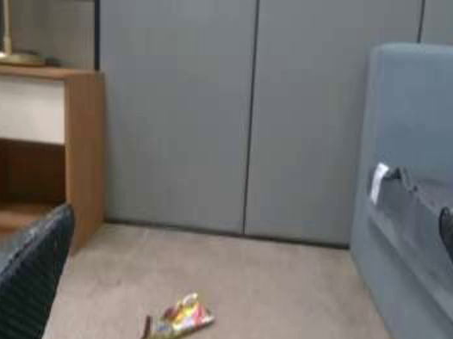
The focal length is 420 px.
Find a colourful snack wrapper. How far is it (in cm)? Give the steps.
Position in the image: (177, 319)
Opposite edges: (167, 308), (181, 336)
Size in the image = √((181 - 167)² + (336 - 308)²) = 31 px
Physical size ≈ 6.8 cm
Distance = focal length · physical size / size in the image = 420 · 6.8 / 31 = 92.1 cm
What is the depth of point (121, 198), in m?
1.540
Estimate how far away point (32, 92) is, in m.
1.200
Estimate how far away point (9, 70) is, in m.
1.188
